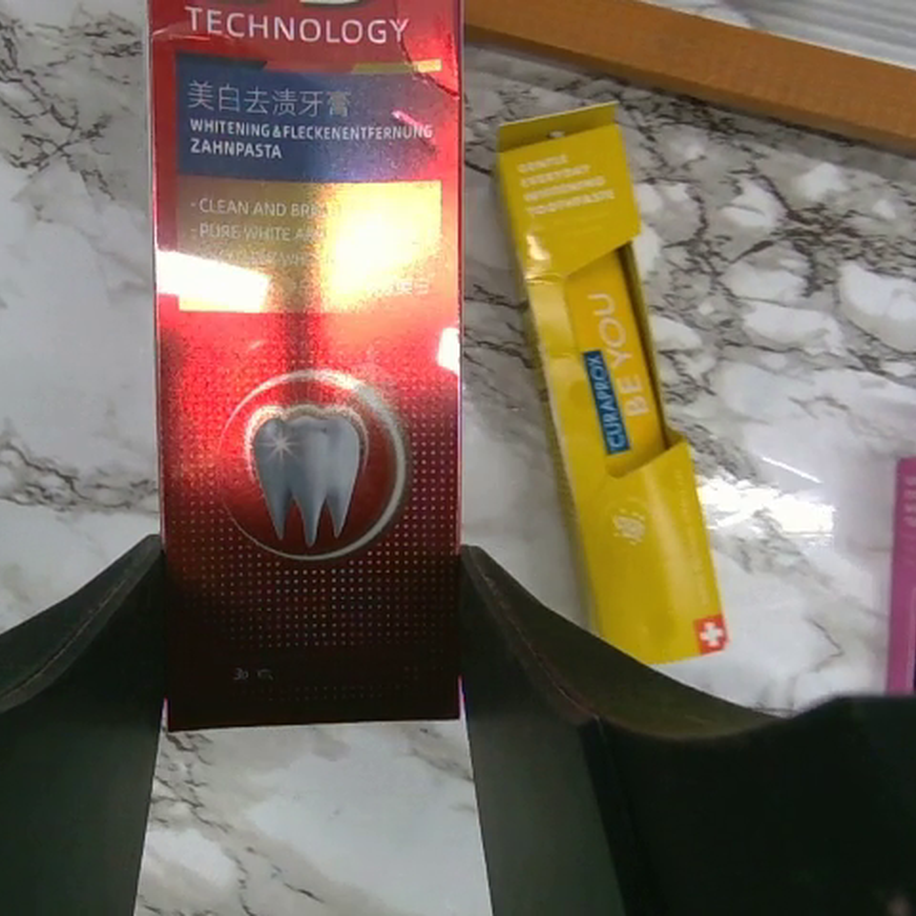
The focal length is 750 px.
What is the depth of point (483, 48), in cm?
25.3
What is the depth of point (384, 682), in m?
0.134
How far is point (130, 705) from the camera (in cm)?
10.4
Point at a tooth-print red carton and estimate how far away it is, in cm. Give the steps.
Position in the image: (306, 115)
Opposite edges: (160, 364), (457, 358)
Apparent size = sqrt((457 - 160)**2 + (364 - 358)**2) = 297 px
Physical size ~ 5.1 cm
Distance = focal length * physical size / apparent size = 750 * 5.1 / 297 = 12.9 cm
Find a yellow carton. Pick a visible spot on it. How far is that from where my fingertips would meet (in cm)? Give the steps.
Where the fingertips would meet: pixel (324, 561), depth ~ 14.9 cm
Yellow carton: pixel (624, 468), depth ~ 22.2 cm
Forward = object depth - fingertip depth = 22.2 - 14.9 = 7.3 cm
Right of the fingertips ~ 8.6 cm
Down from the fingertips ~ -1.8 cm
Straight-line distance = sqrt(forward**2 + right**2 + down**2) = sqrt(7.3**2 + 8.6**2 + (-1.8)**2) = 11.4 cm
